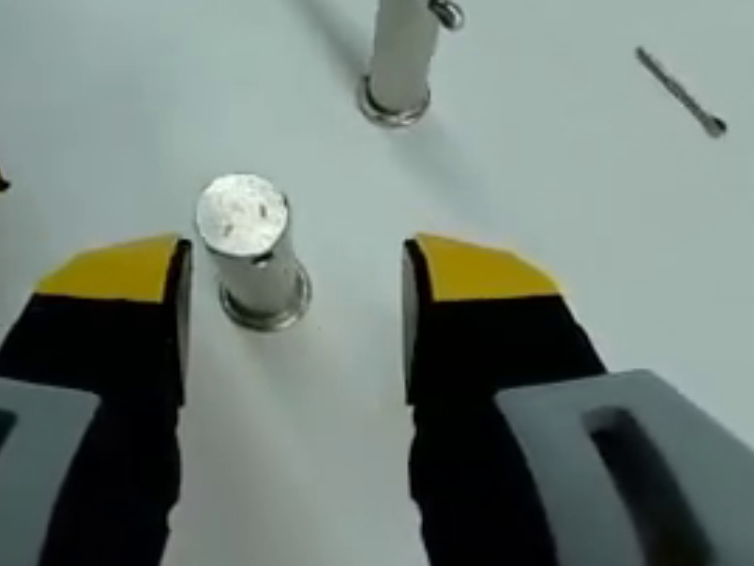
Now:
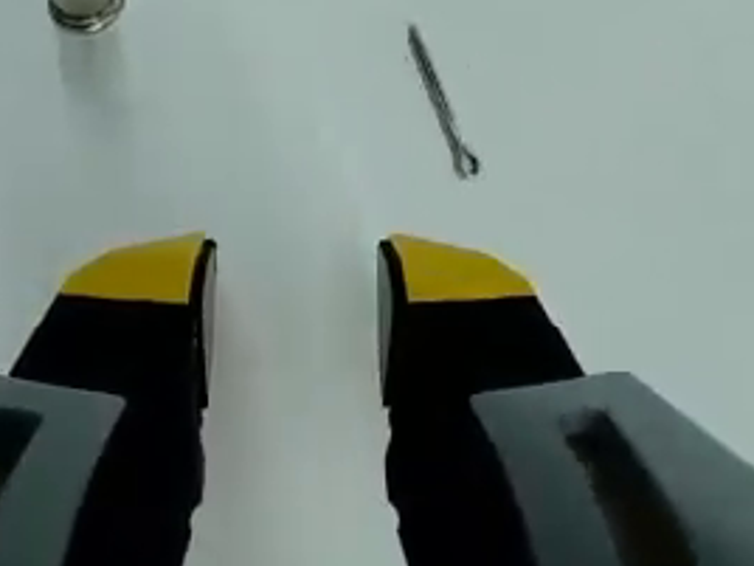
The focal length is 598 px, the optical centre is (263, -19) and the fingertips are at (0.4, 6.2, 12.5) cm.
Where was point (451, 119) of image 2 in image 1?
[691, 101]
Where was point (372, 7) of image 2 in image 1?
[603, 41]
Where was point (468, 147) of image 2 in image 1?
[713, 116]
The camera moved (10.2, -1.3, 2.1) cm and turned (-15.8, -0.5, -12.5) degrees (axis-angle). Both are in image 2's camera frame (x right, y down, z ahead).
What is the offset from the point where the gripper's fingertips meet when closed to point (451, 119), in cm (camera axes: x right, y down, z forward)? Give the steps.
Same point in image 1: (691, 101)
Lens distortion: too large to triangulate
Depth ≈ 17.7 cm
Right of the camera ≈ 5.9 cm
Down from the camera ≈ 4.3 cm
From the fingertips = (right, down, depth) - fingertips = (5.9, 4.3, 17.7) - (0.4, 6.2, 12.5) = (5.5, -1.9, 5.2) cm
Between the fingers? no
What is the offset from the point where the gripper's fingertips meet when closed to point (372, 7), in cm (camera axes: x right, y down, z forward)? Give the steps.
Same point in image 1: (603, 41)
Lens distortion: too large to triangulate
Depth ≈ 19.6 cm
Right of the camera = (x - centre x) × depth / focal length = (372 - 263) × 19.6 / 598 = 3.6 cm
Down from the camera = (y - centre y) × depth / focal length = (7 - (-19)) × 19.6 / 598 = 0.9 cm
From the fingertips = (right, down, depth) - fingertips = (3.6, 0.9, 19.6) - (0.4, 6.2, 12.5) = (3.2, -5.3, 7.1) cm
Between the fingers? no
